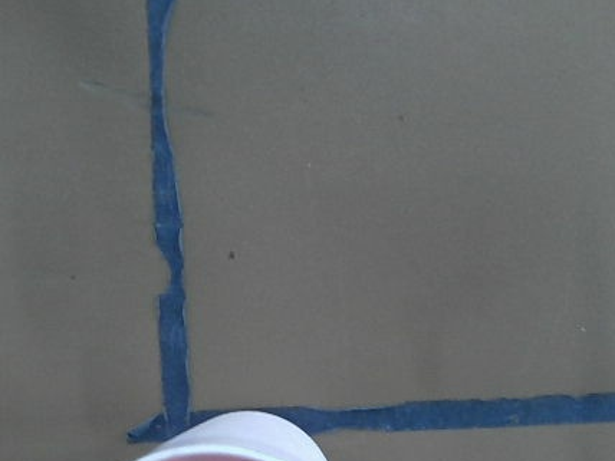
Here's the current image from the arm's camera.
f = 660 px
Quick one: depth of the spot at (417,91)? Report lengths in centimetres. Round it. Number only.
23

Is the separation between the spot at (164,306) and the camera under 10 centimeters? True or false?
false

Need depth of the spot at (415,180) from the camera. Report lengths in centimetres. Round it. Number only.
23

Along the viewing direction, how far away is the spot at (183,407)? Report lengths in centimetres. Round it. Number only.
22

